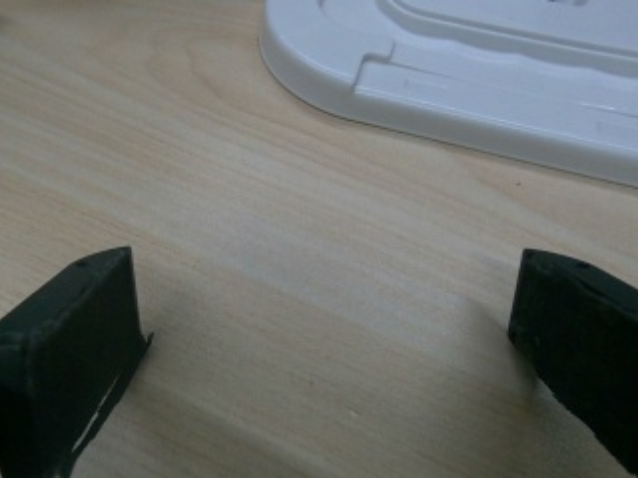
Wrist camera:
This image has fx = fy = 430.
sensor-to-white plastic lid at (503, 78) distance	14cm
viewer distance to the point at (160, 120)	13cm
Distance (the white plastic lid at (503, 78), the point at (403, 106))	3cm
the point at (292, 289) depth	11cm
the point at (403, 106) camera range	13cm
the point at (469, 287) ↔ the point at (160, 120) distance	10cm
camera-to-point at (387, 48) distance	13cm
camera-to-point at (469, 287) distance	11cm
